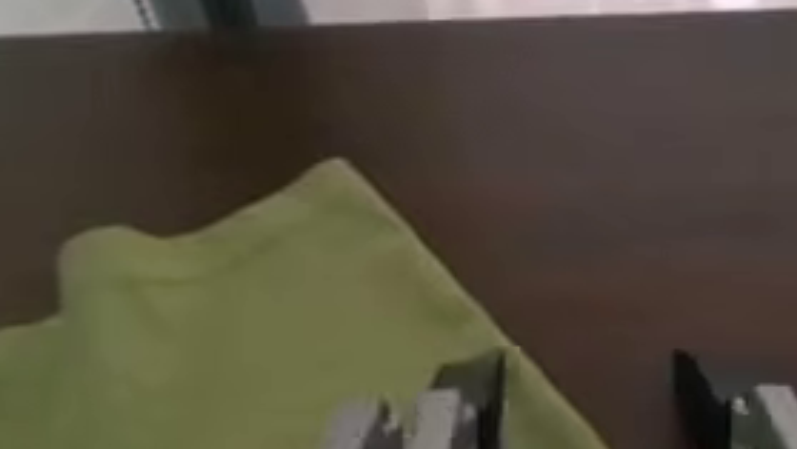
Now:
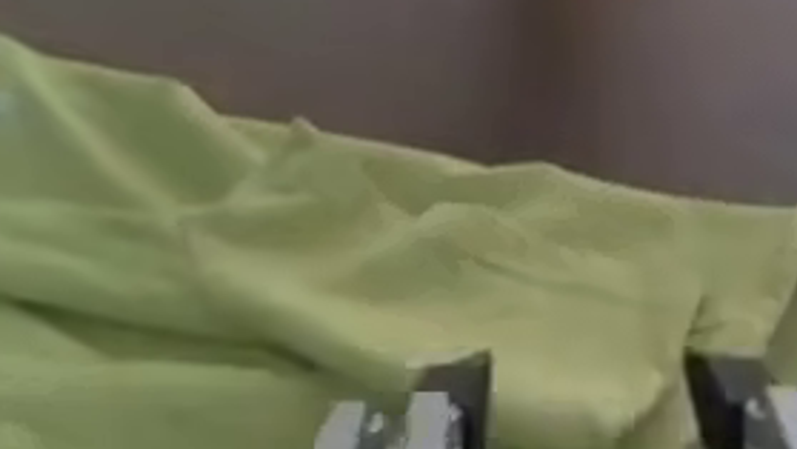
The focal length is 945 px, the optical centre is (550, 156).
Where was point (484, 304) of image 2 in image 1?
out of view
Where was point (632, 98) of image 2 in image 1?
out of view
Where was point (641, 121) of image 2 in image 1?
out of view
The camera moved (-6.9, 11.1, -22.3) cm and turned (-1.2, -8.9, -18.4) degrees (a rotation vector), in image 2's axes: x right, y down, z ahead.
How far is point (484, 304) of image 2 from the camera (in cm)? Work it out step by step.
Match in image 1: out of view, so can't triangulate
Depth ≈ 29.0 cm
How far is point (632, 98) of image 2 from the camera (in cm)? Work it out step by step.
Match in image 1: out of view, so can't triangulate
Depth ≈ 41.2 cm
